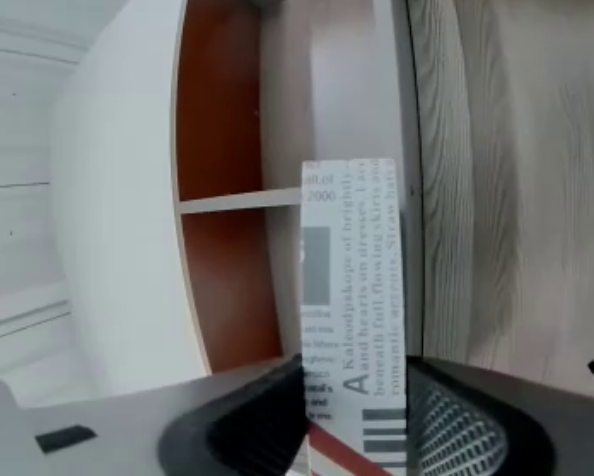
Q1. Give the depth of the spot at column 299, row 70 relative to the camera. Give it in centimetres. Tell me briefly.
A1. About 30.9 centimeters from the camera.

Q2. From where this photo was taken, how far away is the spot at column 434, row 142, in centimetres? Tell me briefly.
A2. Roughly 22.7 centimeters.

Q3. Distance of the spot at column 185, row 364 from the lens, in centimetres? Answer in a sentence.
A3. It's 61.4 centimeters away.

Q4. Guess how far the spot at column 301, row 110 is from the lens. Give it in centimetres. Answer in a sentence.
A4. I'd estimate 31.6 centimeters.

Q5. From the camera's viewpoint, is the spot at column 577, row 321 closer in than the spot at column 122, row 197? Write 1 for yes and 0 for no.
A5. 1

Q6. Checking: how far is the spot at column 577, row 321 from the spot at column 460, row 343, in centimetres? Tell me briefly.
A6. 13.8 centimeters

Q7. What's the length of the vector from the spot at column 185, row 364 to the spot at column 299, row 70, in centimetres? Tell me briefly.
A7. Best guess: 67.8 centimeters.

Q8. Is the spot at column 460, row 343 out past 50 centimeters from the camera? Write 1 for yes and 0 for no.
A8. 0

